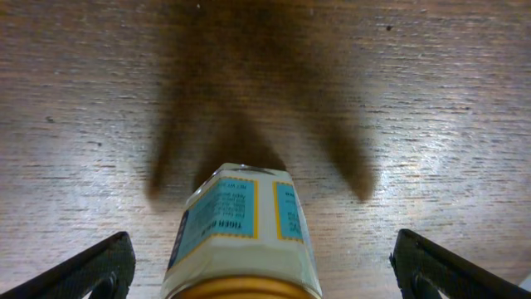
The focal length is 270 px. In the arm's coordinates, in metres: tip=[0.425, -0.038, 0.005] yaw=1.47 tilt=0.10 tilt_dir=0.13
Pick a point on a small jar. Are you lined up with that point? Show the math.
Small jar: pixel (242, 239)
Going straight down, the gripper lands at: (263, 216)
Gap right in the image ~ -0.005 m
Gap up in the image ~ 0.027 m, after correcting for the viewing angle (in raw pixels, the point is below the landing spot)
Image right, in the arm's axes = (cos(yaw), sin(yaw)) = (cos(1.47), sin(1.47)) = (0.101, 0.995)
Image up, in the arm's axes = (-sin(yaw), cos(yaw)) = (-0.995, 0.101)
Move = gap right * image right + gap up * image up = -0.005 * (0.101, 0.995) + 0.027 * (-0.995, 0.101) = (-0.027, -0.002) m
Goal = tip + move = (0.425, -0.038) + (-0.027, -0.002) = (0.398, -0.040) m
Length of the move = sqrt((-0.027)**2 + (-0.002)**2) = 0.027 m
Lined up (within 0.02 m)? 0.027 >= 0.02, so no
